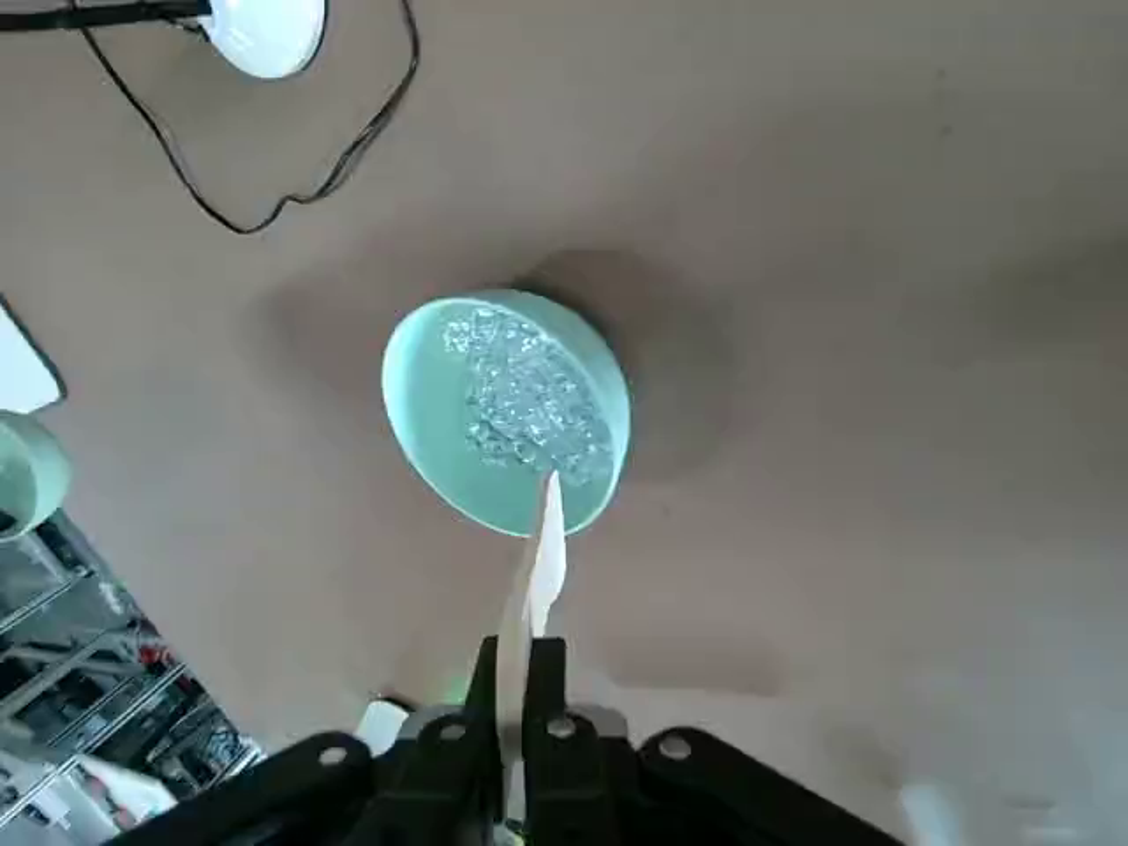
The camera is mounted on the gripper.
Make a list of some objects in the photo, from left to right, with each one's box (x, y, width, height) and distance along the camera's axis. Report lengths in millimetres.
- white rectangular object: [0, 298, 63, 116]; 1036 mm
- white round disc: [199, 0, 127, 79]; 508 mm
- mint green bowl: [382, 289, 249, 247]; 538 mm

